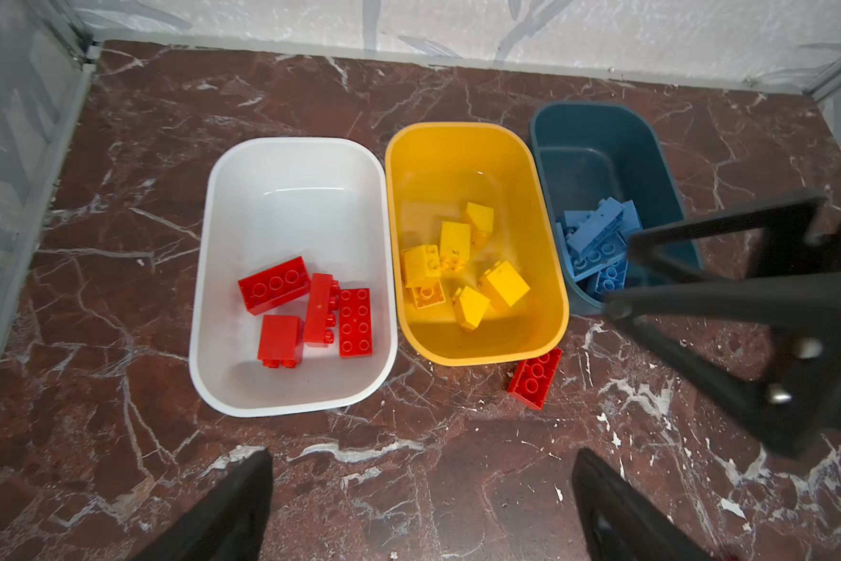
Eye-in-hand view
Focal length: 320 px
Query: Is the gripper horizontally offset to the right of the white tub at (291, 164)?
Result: Yes
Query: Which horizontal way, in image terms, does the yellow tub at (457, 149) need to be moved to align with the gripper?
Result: Left
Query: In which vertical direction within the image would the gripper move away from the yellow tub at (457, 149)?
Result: Down
